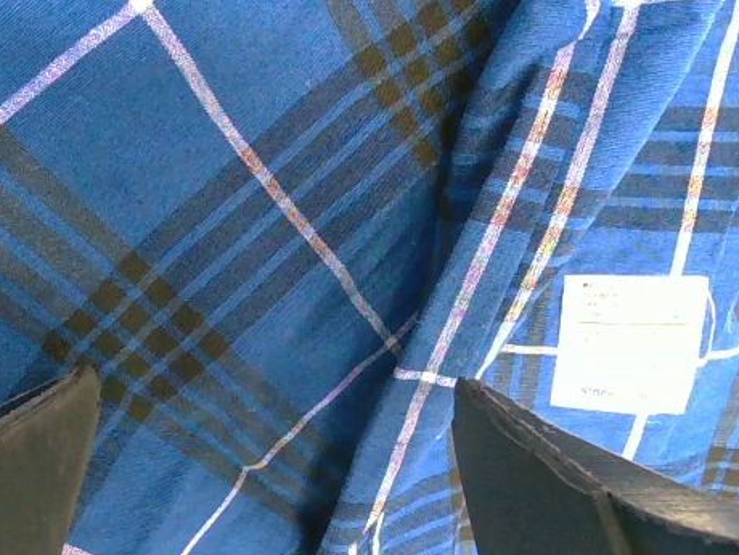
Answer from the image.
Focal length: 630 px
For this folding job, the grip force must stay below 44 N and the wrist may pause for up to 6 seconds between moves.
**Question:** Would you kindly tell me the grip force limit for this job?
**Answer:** The grip force must stay below 44 N.

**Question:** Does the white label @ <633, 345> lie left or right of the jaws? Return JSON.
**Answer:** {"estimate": "right"}

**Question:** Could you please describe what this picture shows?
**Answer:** It shows a close-up of folded blue plaid fabric with a small white label, with two dark gripper fingers at the lower edge.

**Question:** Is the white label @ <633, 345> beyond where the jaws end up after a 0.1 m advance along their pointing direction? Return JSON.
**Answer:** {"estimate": false}

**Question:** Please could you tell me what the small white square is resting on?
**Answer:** On the checked blue cloth

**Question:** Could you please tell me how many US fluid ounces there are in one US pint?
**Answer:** There are 16 US fluid ounces in one US pint.

